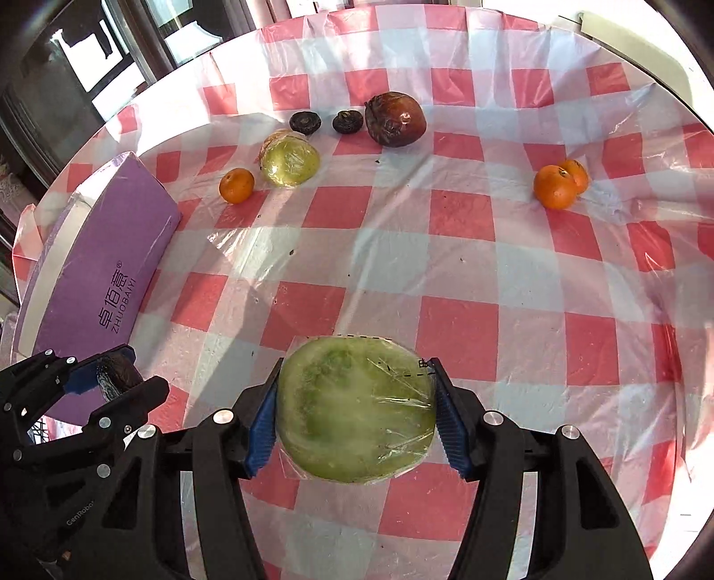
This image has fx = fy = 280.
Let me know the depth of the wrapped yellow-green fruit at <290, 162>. about 250 mm
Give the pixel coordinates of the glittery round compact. not in view
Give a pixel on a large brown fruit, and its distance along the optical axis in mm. <395, 118>, 230 mm
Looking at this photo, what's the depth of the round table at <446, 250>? about 205 mm
